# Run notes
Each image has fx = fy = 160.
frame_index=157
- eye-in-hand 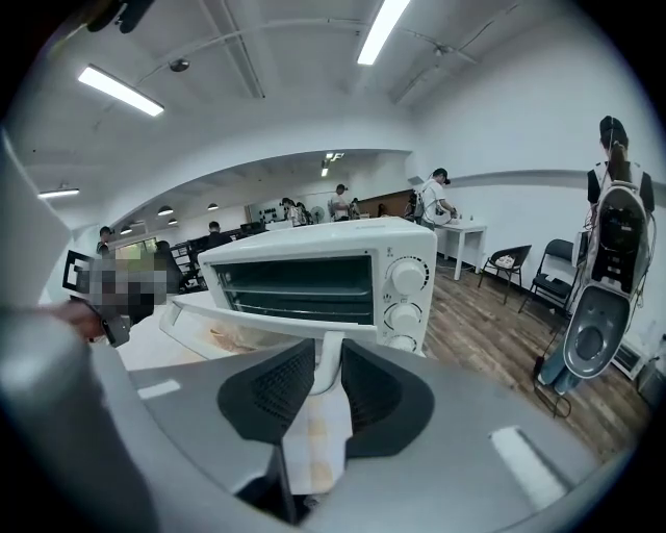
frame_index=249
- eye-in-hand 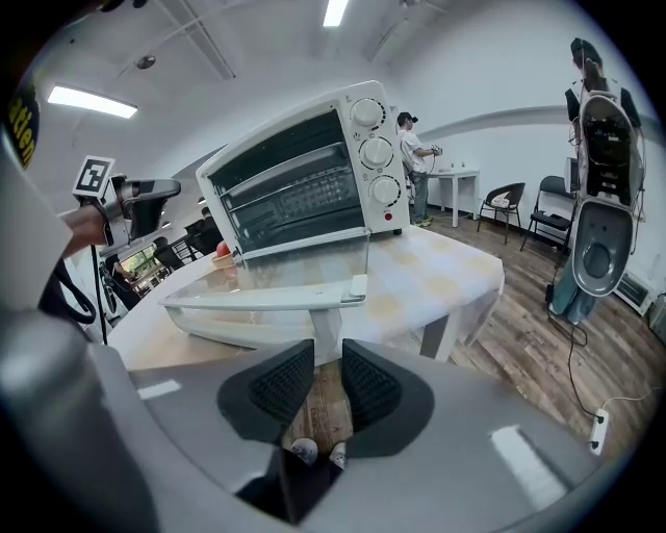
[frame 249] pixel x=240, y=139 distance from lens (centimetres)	22
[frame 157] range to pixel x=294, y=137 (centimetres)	221
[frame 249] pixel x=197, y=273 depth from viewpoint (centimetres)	52
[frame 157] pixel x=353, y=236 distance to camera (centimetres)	19
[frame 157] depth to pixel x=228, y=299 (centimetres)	32
